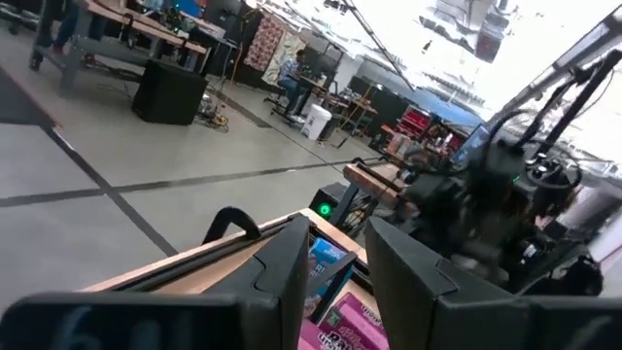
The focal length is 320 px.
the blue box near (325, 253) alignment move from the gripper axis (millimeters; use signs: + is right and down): (7, 227)
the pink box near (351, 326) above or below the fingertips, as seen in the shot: below
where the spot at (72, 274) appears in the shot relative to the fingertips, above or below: below
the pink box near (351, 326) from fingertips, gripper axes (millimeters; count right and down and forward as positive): (27, 184, 141)
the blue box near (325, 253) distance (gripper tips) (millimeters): 402
